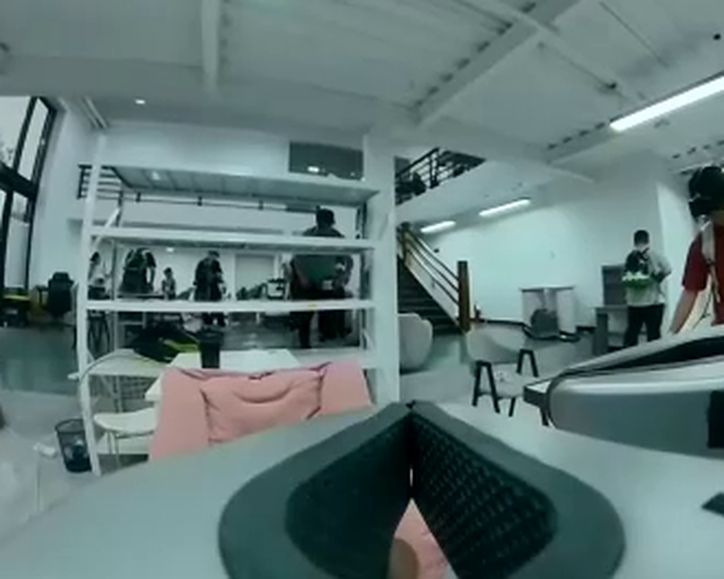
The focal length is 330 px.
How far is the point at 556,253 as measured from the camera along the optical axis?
4.67m

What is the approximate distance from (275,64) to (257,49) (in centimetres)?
22.2

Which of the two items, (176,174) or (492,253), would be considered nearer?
(176,174)

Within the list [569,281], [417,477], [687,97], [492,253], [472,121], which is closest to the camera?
[417,477]

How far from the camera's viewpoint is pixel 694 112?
223.0 cm

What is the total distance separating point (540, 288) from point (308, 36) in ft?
15.25

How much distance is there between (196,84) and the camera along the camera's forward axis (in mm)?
2372

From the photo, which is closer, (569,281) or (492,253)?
(569,281)

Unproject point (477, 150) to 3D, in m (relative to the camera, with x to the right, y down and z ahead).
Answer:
(1.273, -1.551, 3.342)

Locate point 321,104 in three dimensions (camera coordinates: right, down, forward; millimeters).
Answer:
(-409, -1662, 2732)

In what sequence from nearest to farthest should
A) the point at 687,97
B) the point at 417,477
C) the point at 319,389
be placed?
the point at 417,477 < the point at 319,389 < the point at 687,97

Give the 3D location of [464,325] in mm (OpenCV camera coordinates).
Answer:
(1649, 622, 5298)

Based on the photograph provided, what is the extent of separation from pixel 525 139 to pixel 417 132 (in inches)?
60.02

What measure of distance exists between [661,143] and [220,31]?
512.8 cm

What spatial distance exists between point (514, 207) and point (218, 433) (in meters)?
5.54

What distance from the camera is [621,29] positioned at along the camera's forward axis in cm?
147.0

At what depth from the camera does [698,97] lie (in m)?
1.53

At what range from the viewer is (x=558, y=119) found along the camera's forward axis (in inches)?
114.23

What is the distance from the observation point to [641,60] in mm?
1717

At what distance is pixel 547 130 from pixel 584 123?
0.44 metres

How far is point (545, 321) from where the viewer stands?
14.938 feet

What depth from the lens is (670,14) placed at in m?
1.18

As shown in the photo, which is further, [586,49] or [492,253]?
[492,253]
